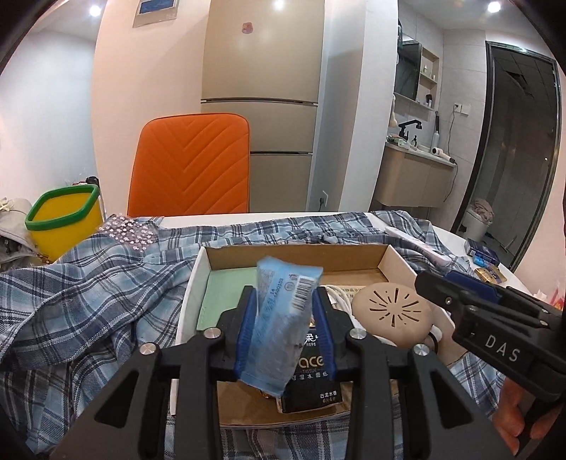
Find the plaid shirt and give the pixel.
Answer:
(88, 294)

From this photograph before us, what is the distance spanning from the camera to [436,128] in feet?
4.838

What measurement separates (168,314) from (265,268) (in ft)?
0.459

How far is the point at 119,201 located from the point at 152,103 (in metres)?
0.779

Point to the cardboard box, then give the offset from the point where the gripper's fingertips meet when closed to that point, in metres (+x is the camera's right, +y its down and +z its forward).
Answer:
(396, 257), offset (0.147, -0.008, 0.120)

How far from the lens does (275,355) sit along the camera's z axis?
10.6cm

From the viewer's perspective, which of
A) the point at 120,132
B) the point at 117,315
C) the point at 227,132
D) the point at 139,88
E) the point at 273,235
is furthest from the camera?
the point at 120,132

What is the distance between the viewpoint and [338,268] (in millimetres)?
273

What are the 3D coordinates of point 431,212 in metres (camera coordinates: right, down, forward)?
(1.426, -0.231, 1.720)

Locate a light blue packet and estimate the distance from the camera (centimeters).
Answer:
(279, 318), 11.0 centimeters

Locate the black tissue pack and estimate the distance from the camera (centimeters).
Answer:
[313, 379], 12.1 centimeters

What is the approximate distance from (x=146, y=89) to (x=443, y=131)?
2413mm

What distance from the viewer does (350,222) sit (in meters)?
0.403

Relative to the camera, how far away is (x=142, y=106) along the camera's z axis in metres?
1.009

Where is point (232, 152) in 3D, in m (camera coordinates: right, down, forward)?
(-0.116, -0.198, 0.478)

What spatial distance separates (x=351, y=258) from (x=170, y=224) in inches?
11.31

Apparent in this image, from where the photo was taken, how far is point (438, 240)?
1.112ft

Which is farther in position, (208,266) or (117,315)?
(208,266)

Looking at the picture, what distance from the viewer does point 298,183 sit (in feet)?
3.454

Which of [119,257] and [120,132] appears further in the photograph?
[120,132]

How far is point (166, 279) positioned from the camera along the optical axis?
0.713 feet
